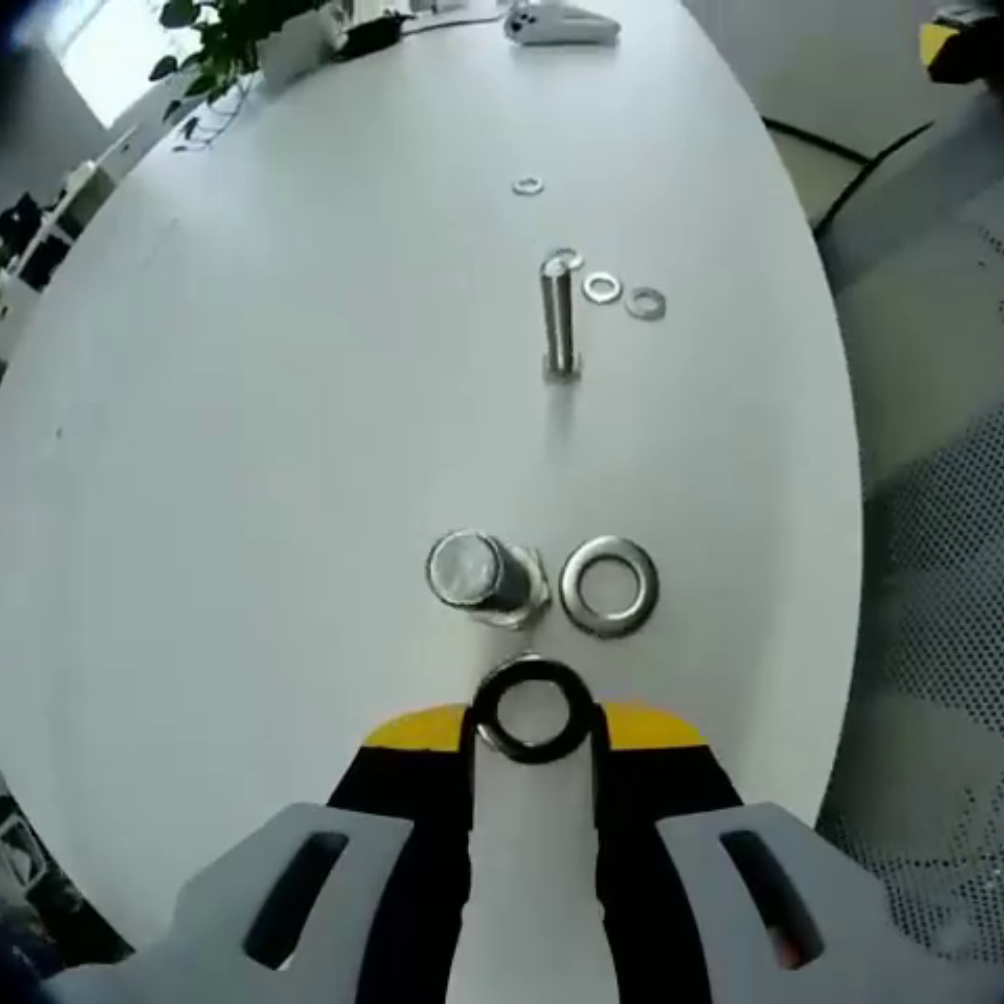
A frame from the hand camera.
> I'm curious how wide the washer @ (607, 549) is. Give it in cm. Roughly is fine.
approximately 4 cm
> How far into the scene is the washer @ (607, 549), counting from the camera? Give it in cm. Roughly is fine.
approximately 17 cm
